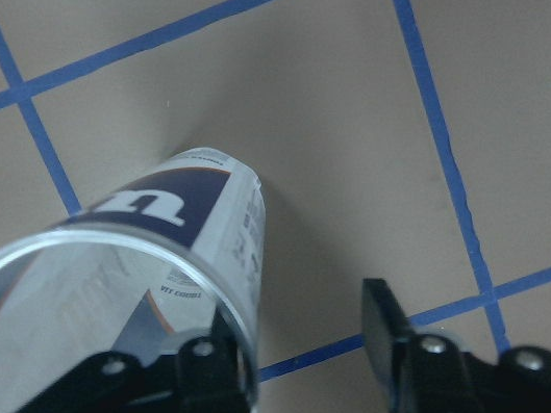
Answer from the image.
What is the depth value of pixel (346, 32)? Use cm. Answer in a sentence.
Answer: The z-distance from the camera to pixel (346, 32) is 29.9 cm.
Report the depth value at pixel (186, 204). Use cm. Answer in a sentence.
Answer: Relative to the camera, pixel (186, 204) sits at a depth of 16.3 cm.
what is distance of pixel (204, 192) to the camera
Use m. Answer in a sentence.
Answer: Pixel (204, 192) sits 0.186 m from the camera.
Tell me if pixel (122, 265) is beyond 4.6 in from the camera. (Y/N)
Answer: Y.
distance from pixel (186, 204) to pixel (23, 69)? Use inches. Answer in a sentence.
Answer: Between pixel (186, 204) and pixel (23, 69), the distance is 8.2 in.
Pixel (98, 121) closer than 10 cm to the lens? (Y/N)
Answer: N.
